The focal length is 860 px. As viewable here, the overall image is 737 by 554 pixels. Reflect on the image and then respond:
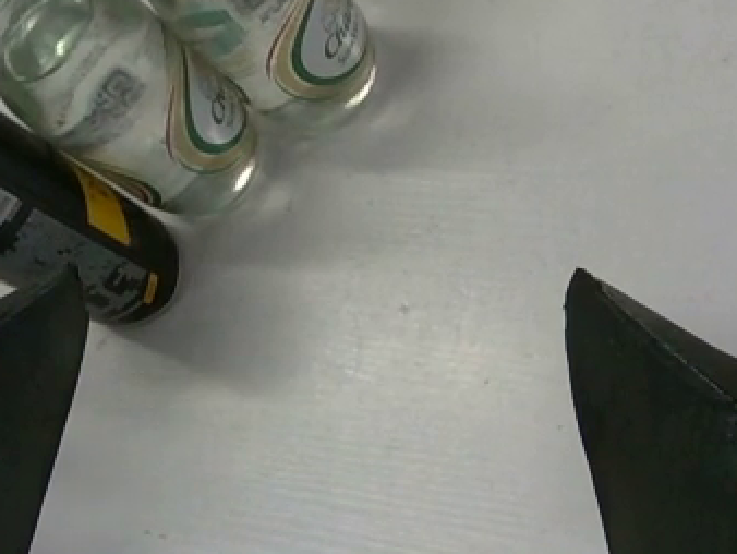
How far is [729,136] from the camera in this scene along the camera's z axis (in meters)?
0.326

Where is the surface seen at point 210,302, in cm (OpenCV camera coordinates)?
(-7.1, 1.1, 38.4)

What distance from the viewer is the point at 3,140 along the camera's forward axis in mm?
289

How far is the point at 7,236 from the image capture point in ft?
0.986

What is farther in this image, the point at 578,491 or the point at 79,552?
the point at 79,552

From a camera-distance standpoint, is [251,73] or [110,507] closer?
[251,73]

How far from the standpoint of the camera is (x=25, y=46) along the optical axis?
27.9 cm

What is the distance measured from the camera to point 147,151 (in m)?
0.327

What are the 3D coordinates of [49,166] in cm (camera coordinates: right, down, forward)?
(-11.7, -4.1, 30.9)

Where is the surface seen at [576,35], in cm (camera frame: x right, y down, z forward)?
(8.9, -10.4, 36.1)

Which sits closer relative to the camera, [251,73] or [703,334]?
[703,334]

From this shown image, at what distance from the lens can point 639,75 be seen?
34.5cm

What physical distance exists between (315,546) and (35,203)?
165 mm

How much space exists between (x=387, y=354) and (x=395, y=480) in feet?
0.160

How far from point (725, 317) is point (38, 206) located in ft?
0.818

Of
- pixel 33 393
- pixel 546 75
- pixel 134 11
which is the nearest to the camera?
pixel 33 393

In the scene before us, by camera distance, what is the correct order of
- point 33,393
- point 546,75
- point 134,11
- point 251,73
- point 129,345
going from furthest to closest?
point 129,345, point 546,75, point 251,73, point 134,11, point 33,393

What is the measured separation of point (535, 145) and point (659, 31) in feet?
0.229

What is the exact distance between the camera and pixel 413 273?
35.5cm

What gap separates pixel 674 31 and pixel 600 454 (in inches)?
10.46

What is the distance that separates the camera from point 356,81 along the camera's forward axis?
36.7cm

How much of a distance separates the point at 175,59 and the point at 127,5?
0.029m

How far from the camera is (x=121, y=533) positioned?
1.201 feet
